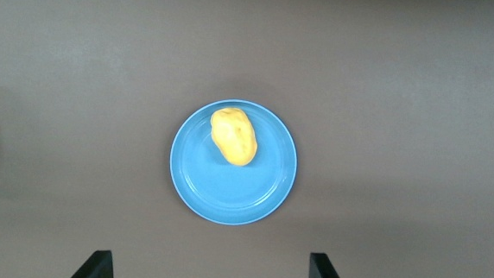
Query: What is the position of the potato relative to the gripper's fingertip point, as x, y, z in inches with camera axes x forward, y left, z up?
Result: (12.7, -0.2, 2.7)
